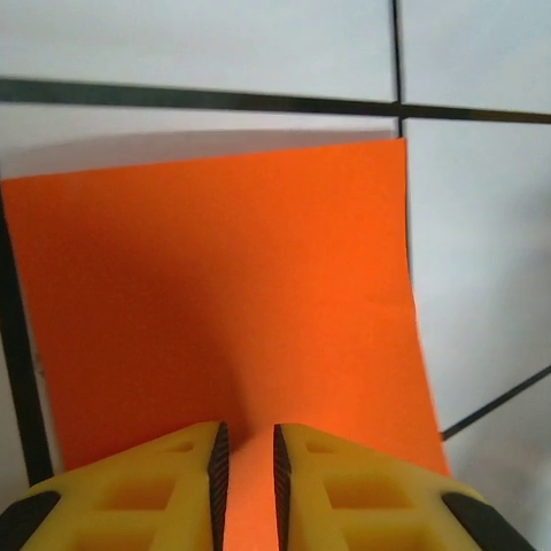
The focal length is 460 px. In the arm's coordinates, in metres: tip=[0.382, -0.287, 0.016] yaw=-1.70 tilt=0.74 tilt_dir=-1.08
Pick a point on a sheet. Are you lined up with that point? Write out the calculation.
Sheet: pixel (212, 310)
Going straight down, the gripper lands at: (240, 437)
Error right in the picture: about -0.008 m
Error up in the picture: about 0.028 m
Picture right, in the arm's axes = (cos(yaw), sin(yaw)) = (cos(-1.70), sin(-1.70)) = (-0.129, -0.992)
Picture up, in the arm's axes = (-sin(yaw), cos(yaw)) = (0.992, -0.129)
Move = error right * picture right + error up * picture up = -0.008 * (-0.129, -0.992) + 0.028 * (0.992, -0.129) = (0.029, 0.004) m
Target = tip + move = (0.382, -0.287) + (0.029, 0.004) = (0.411, -0.283) m
Length of the move = sqrt(0.029^2 + 0.004^2) = 0.029 m
Lined up (within 0.02 m)? 0.029 >= 0.02, so no
